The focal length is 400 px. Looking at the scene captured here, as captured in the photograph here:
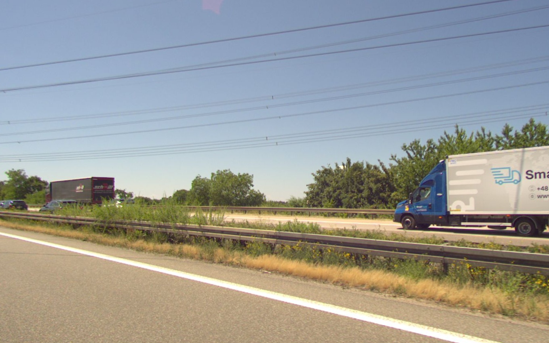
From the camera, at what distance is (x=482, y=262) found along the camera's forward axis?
609 cm

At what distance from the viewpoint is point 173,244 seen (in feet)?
41.2

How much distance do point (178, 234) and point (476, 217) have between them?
12.4 m

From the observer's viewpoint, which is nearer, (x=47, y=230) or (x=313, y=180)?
(x=47, y=230)

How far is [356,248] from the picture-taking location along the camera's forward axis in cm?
777

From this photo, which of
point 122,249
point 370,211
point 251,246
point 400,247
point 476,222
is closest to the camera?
point 400,247

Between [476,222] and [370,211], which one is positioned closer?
[476,222]

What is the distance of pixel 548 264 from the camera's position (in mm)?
5428

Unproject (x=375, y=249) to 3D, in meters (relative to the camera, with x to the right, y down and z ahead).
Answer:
(1.91, 1.43, 7.48)

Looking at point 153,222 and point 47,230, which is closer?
point 153,222

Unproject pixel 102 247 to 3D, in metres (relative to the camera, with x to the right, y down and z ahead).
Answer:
(-5.39, 2.33, 12.93)

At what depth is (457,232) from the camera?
58.4ft

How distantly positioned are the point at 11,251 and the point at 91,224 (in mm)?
3625

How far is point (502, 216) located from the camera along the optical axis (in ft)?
54.3

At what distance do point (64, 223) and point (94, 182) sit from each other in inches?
1120

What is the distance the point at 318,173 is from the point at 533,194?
938 inches

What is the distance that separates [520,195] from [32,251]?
55.9ft

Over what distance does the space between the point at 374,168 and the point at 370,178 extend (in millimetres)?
1185

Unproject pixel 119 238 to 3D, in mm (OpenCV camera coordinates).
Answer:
(-5626, 2382, 14941)

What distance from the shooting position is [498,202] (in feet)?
52.5

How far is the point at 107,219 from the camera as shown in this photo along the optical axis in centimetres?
1544

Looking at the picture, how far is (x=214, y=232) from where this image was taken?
11.1 meters

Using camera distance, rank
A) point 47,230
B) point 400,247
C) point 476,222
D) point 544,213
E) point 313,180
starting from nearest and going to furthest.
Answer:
1. point 400,247
2. point 544,213
3. point 476,222
4. point 47,230
5. point 313,180
